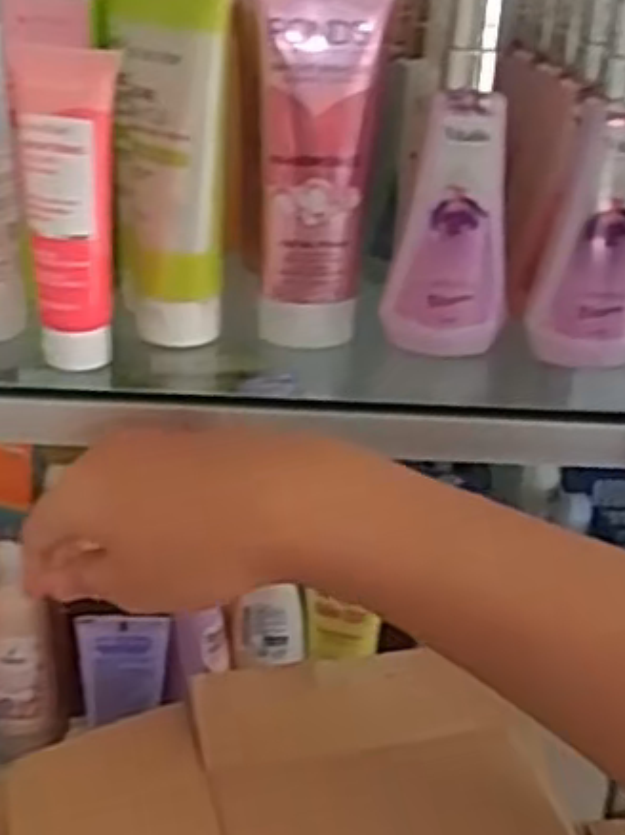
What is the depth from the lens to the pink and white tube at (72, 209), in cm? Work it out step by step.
Edge pixels: (64, 47), (64, 374)
Real size across the view: about 13.4 cm
Size in the image = 374 - 47 = 327 px
Focal length: about 1070 px
Distance from the camera = focal length * real size / size in the image = 1070 * 13.4 / 327 = 43.8 cm
